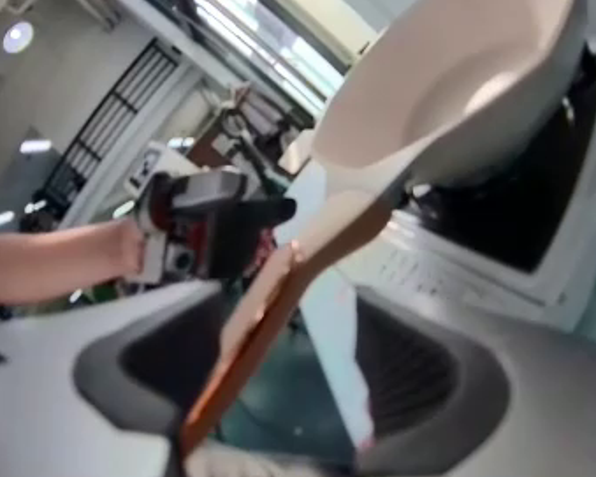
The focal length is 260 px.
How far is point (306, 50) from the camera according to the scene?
5.360ft

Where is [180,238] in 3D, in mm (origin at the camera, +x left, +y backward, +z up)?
(126, -276, -4)

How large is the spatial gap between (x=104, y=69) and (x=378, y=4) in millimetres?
6559

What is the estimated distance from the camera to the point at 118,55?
164.90 inches

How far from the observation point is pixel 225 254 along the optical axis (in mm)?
281

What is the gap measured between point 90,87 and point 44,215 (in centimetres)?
345.2

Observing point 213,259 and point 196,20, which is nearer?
point 213,259

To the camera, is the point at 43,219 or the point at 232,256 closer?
the point at 232,256

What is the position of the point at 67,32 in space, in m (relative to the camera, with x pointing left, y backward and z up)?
(5.376, -3.557, 4.310)

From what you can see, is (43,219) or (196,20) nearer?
(196,20)

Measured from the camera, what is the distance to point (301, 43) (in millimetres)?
1589

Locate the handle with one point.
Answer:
[243,331]

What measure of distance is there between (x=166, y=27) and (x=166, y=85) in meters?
1.467

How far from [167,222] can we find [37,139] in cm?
751.7

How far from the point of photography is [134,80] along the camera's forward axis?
4.473 meters

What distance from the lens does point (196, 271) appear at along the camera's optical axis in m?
0.281

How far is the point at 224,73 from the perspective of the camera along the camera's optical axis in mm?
3726

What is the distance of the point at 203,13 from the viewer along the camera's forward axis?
220.0 cm
